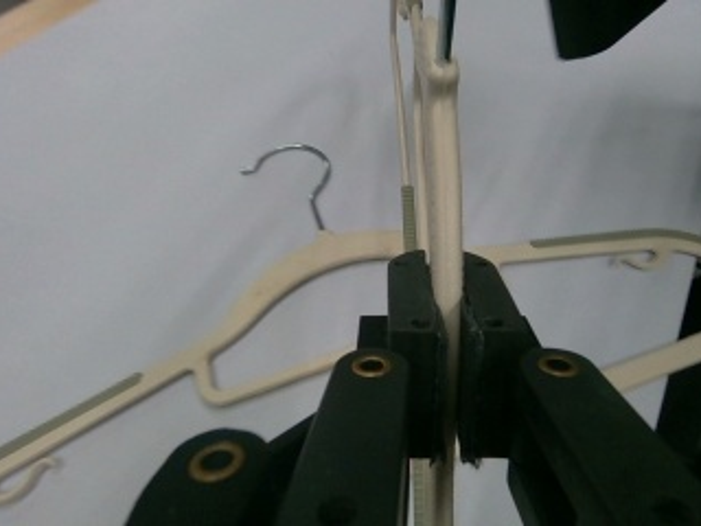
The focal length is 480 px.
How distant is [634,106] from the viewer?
308 millimetres

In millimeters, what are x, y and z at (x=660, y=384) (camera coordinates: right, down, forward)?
(140, 55, 203)

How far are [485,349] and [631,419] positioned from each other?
0.024 m

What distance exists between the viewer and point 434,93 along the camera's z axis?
0.286 ft

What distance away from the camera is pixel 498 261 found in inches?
9.68

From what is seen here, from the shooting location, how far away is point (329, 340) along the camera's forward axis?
22.9 centimetres

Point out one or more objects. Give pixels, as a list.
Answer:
- cream hanger (443, 165)

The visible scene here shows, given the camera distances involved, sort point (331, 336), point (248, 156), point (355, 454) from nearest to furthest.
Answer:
point (355, 454), point (331, 336), point (248, 156)

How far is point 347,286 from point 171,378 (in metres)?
0.092

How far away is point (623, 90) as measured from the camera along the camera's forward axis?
1.042 feet

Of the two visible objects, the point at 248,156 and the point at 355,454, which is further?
the point at 248,156

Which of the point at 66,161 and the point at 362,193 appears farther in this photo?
the point at 66,161

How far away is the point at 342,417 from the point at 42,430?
20.7 cm

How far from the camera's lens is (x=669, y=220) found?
253mm

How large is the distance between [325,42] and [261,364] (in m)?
0.265

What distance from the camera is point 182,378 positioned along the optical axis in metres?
0.224

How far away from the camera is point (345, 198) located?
280 millimetres

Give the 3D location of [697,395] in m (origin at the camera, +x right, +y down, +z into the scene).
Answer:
(0.172, 0.066, 0.221)
